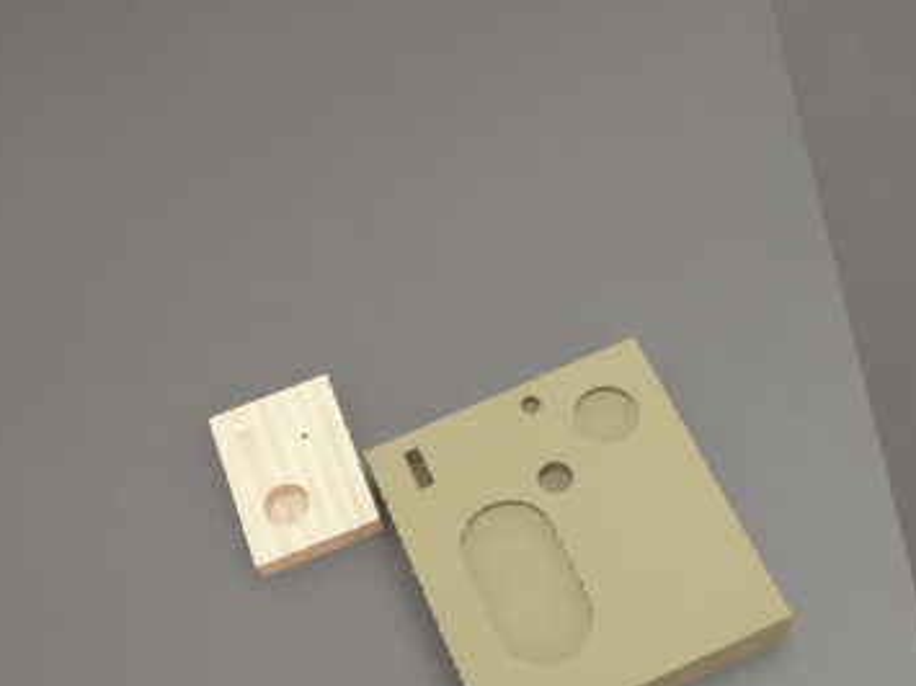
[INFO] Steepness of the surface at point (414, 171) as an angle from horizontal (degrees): 0
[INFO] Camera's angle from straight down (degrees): 31
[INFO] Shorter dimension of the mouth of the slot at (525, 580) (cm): 4.5
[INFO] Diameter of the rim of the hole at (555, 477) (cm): 1.7
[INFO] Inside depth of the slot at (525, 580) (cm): 0.6
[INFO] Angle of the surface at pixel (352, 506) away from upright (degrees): 90
